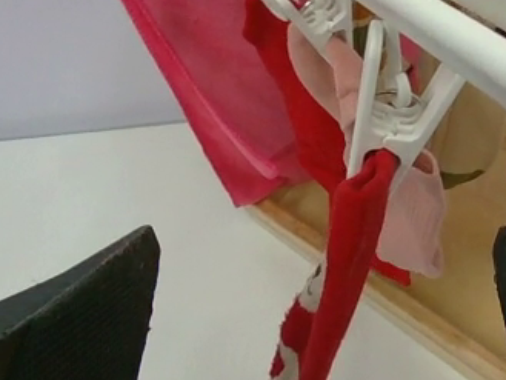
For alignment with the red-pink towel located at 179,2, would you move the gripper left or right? left
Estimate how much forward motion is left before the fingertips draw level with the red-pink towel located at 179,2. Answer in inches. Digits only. 11.0
